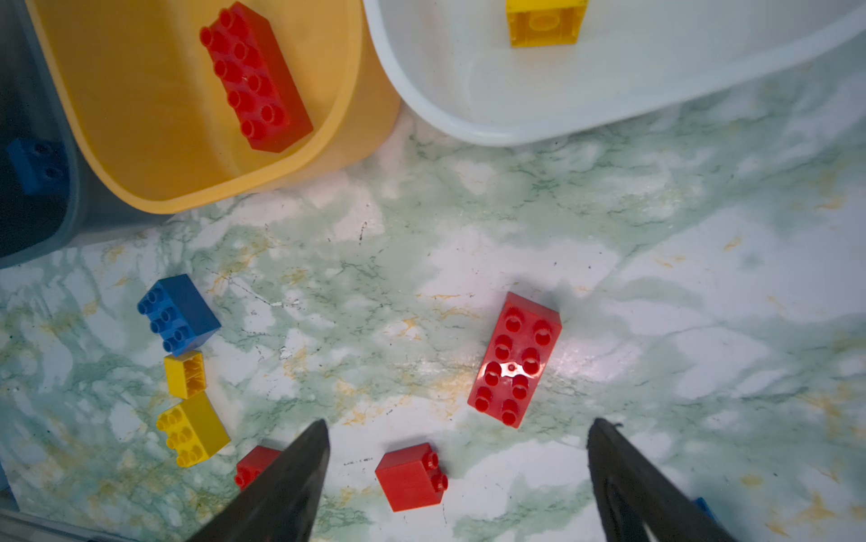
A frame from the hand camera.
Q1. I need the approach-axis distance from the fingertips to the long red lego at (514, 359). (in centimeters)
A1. About 6.3 cm along the axis.

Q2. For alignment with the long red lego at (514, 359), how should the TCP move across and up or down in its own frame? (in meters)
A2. Go 0.035 m to the right and 0.030 m down.

